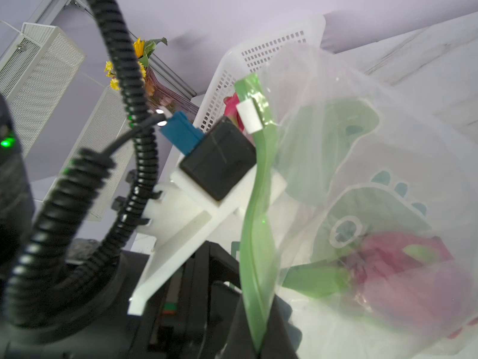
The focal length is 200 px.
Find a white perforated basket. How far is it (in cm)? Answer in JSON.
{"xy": [251, 55], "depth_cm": 47.5}
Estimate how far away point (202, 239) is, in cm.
9.3
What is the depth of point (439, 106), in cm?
28.9
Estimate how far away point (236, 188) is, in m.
0.09
